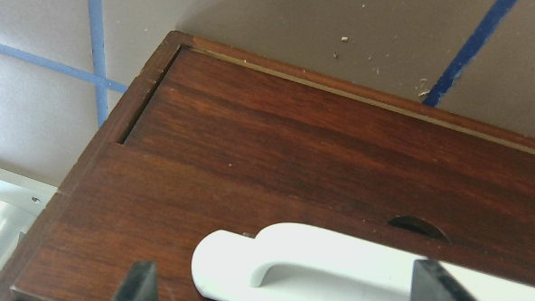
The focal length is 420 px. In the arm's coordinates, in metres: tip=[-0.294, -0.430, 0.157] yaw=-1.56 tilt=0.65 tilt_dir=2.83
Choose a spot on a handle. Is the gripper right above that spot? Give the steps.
Handle: pixel (319, 282)
Spot straight below the gripper: (283, 261)
Offset right in the image ≈ 0.015 m
Offset up in the image ≈ -0.005 m
Image right, in the arm's axes = (cos(yaw), sin(yaw)) = (cos(-1.56), sin(-1.56)) = (0.011, -1.000)
Image up, in the arm's axes = (-sin(yaw), cos(yaw)) = (1.000, 0.011)
Move = offset right × image right + offset up × image up = 0.015 × (0.011, -1.000) + (-0.005) × (1.000, 0.011) = (-0.005, -0.015) m
Goal = tip + move = (-0.294, -0.430) + (-0.005, -0.015) = (-0.299, -0.445) m
Distance to move = √((-0.005)² + (-0.015)²) = 0.016 m
Lined up (within 0.02 m)? 0.016 < 0.02, so yes
